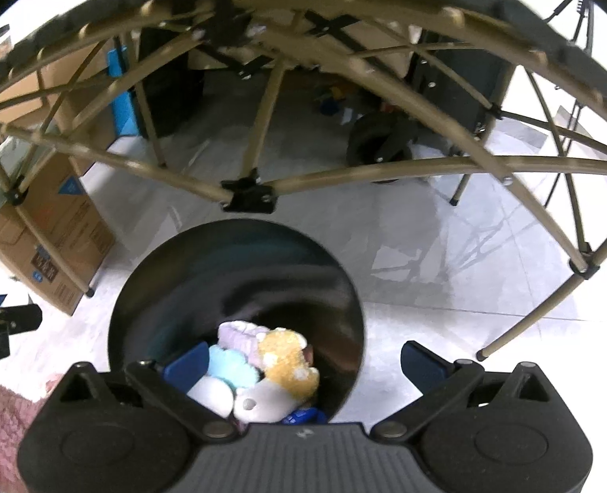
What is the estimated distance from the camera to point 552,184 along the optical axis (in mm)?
878

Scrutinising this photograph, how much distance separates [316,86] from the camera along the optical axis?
103.7cm

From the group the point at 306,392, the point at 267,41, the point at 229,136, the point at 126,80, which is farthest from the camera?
the point at 229,136

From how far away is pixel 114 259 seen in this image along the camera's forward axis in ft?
1.894

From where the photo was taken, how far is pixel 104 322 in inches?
19.02

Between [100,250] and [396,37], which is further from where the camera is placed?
[100,250]

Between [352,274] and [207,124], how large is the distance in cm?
73.7

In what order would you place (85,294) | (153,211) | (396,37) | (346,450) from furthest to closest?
(153,211) → (85,294) → (396,37) → (346,450)

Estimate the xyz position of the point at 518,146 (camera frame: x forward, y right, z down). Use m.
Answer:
(1.026, 0.973, -0.484)

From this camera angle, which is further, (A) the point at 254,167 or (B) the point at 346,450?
(A) the point at 254,167

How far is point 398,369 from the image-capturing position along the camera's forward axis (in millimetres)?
458

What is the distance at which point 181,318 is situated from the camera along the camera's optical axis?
1.083 feet

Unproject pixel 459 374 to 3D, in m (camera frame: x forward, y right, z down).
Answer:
(0.074, 0.048, 0.038)

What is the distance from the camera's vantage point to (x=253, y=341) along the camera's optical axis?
0.376 meters

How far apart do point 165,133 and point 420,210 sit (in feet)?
2.755

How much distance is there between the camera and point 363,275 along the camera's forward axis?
0.574 metres

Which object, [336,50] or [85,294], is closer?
[336,50]

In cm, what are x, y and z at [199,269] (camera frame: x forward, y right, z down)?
(31.2, -11.5, 2.4)

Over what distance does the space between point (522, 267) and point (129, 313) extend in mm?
818

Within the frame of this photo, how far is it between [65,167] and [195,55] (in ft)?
1.372

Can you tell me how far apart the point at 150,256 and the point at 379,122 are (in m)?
0.588

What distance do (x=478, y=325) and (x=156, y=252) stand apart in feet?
1.902

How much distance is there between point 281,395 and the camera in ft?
1.056
